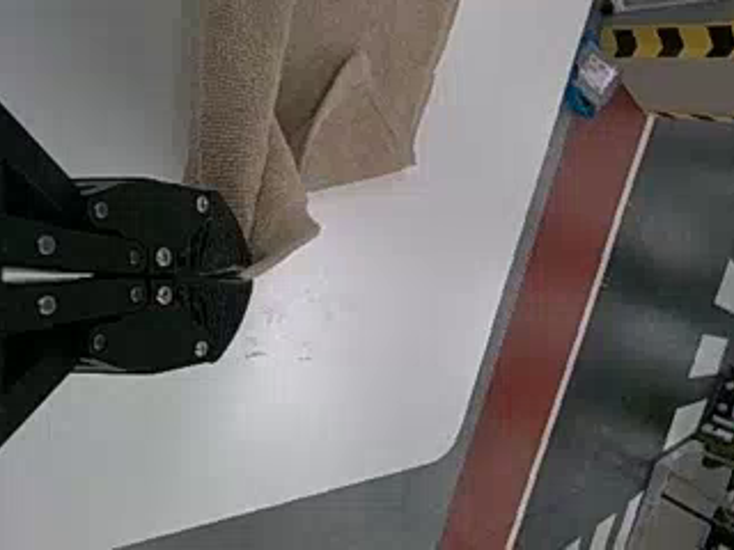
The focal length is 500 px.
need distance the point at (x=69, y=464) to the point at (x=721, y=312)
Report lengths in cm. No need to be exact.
I get 722 centimeters.
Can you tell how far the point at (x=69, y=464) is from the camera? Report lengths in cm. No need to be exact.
It's 32 centimeters away.
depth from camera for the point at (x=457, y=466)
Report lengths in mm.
I'd estimate 2317 millimeters.
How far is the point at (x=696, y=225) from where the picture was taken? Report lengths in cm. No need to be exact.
The camera is 405 centimeters from the point at (x=696, y=225).
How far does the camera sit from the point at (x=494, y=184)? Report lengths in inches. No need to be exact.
20 inches.
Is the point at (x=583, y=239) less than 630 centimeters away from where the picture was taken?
yes
